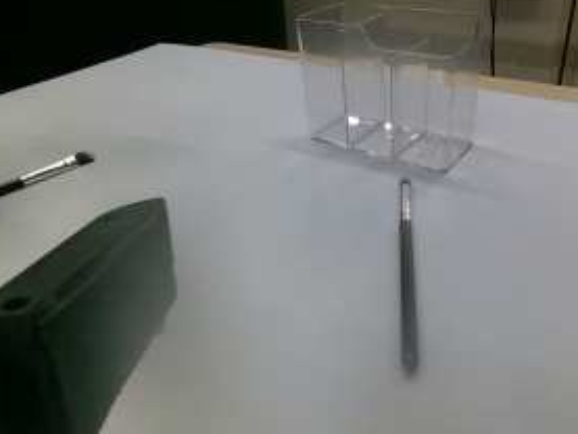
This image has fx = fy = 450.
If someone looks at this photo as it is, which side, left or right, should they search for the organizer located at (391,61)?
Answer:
right
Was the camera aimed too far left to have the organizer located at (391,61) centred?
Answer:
yes
